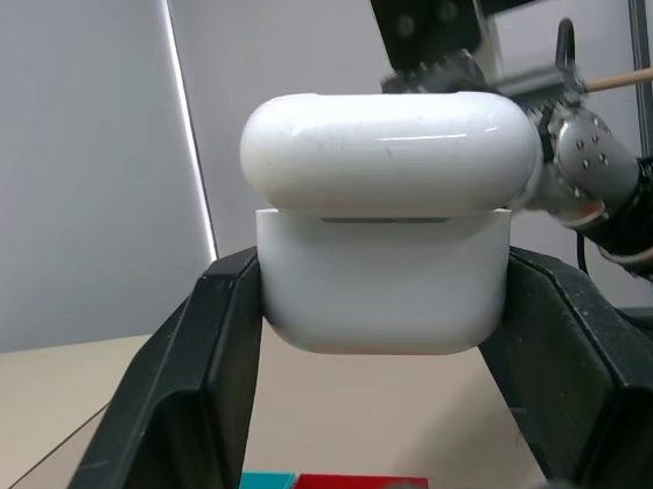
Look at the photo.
How much distance separates the camera from point (x=581, y=455), in inches? Answer in a sentence.

The distance from the camera to point (x=581, y=455) comes out to 2.5 inches.

How much distance separates the camera from the case at (x=384, y=214), in inches? Answer in a sentence.

The distance from the camera to the case at (x=384, y=214) comes out to 3.1 inches.

How much distance separates the camera from point (x=498, y=481), in inches? Answer in a sentence.

The distance from the camera to point (x=498, y=481) comes out to 10.1 inches.

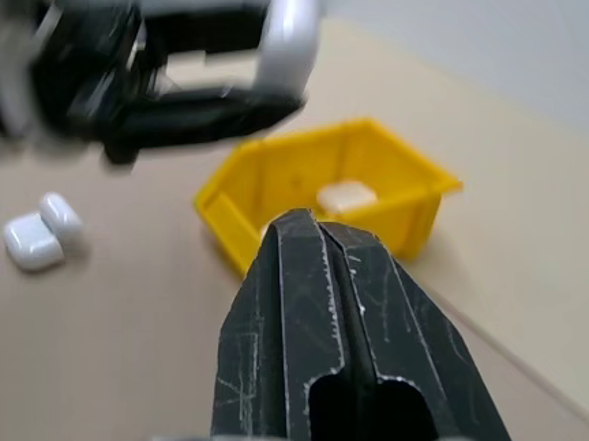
How much distance separates the camera from the bin at (x=242, y=210), in inches? Answer in a sentence.

The distance from the camera to the bin at (x=242, y=210) comes out to 17.3 inches.

How much distance separates the camera from point (x=0, y=233), in inches? Answer in a sentence.

The distance from the camera to point (x=0, y=233) comes out to 16.7 inches.

How much distance separates the camera from point (x=378, y=264), in inches? Answer in a sentence.

The distance from the camera to point (x=378, y=264) comes out to 2.9 inches.

